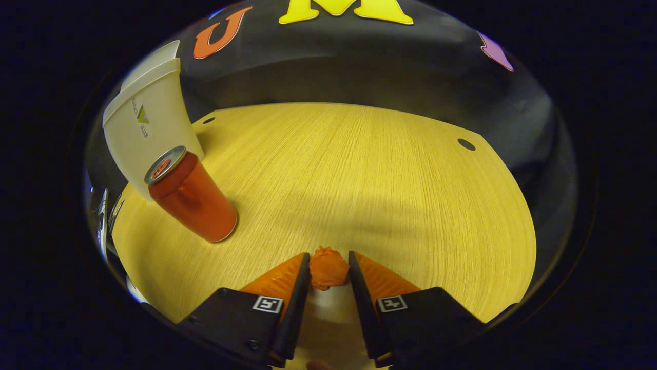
> Range to point 307,188?
20.7 cm
> Range to the crumpled paper near 327,268?
11.5 cm
> Range to the tabletop near 369,175?
22.3 cm
> Range to point 383,182?
21.4 cm
> Range to point 354,182?
21.3 cm
> Range to point 388,158?
25.0 cm
> Range to point 373,72?
31.1 cm
